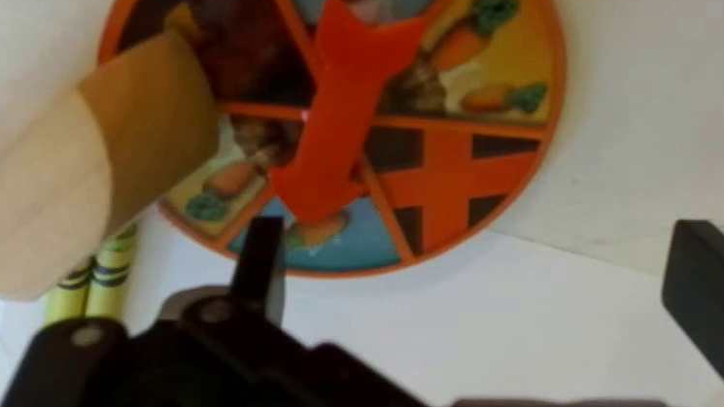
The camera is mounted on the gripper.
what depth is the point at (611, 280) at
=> Along the camera's viewing axis, the point at (611, 280) is 20.0 cm out.
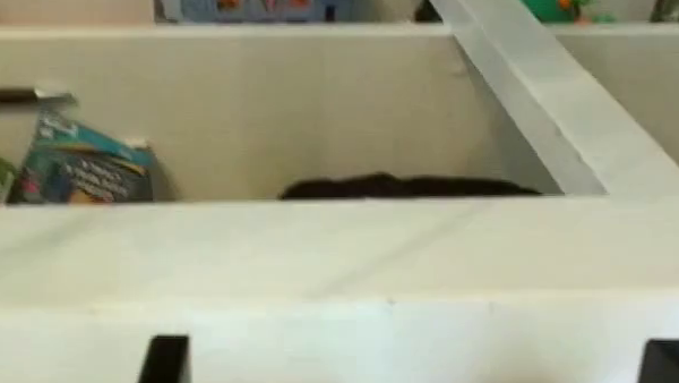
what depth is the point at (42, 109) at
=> Along the camera's viewing axis, the point at (42, 109) is 61.7 cm out.
